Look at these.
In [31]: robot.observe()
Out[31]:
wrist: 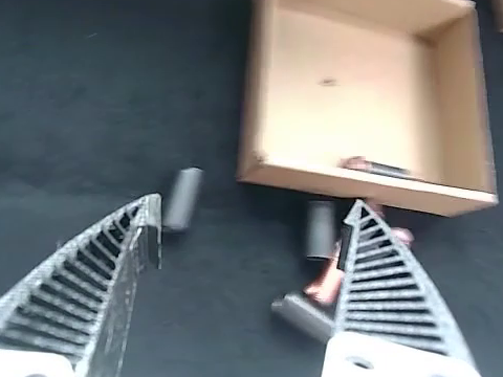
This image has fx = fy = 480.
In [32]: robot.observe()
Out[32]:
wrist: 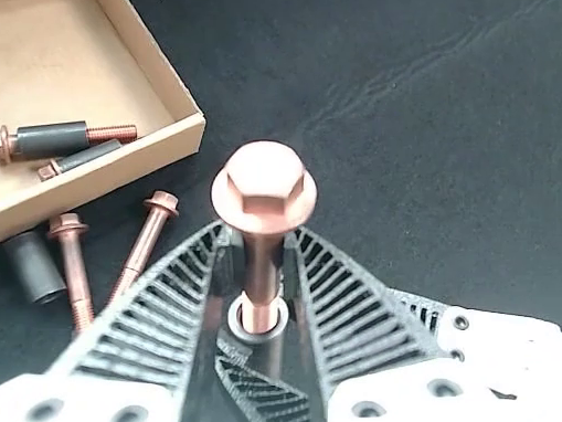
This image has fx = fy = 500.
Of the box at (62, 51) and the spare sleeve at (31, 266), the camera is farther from the box.
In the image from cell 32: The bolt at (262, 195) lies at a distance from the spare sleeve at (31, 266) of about 8in.
